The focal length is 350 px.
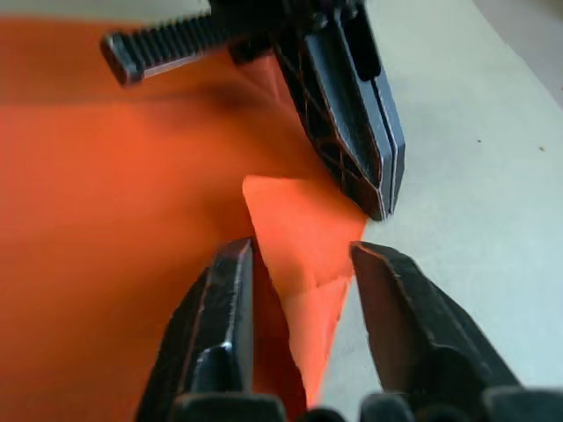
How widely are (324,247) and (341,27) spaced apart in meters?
0.071

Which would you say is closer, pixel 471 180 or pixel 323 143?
pixel 323 143

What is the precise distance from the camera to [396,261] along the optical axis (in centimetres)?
7.8

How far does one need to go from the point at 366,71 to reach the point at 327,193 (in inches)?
1.79

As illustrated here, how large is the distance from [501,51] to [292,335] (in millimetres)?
253

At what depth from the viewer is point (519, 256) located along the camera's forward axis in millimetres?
146

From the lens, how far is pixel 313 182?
132 millimetres

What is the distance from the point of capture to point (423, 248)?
13.2 centimetres

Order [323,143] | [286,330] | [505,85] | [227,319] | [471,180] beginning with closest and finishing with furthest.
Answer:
[227,319] < [286,330] < [323,143] < [471,180] < [505,85]

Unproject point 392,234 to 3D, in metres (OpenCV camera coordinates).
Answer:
(0.042, 0.010, 0.131)

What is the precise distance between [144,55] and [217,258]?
0.063 metres

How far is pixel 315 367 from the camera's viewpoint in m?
0.094

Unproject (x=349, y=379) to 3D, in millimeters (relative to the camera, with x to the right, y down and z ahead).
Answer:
(19, 49, 97)

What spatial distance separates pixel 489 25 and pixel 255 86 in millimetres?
213

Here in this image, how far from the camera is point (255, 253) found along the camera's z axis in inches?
4.09

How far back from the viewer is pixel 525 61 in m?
0.242

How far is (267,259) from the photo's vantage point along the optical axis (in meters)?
0.103

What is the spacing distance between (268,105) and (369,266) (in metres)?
0.084

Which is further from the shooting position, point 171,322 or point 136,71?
point 136,71

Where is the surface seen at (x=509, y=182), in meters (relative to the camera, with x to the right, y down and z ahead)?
(0.113, -0.013, 0.168)

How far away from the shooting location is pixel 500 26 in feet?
0.838

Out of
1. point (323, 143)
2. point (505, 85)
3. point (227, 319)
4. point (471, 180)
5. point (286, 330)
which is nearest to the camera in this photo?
point (227, 319)
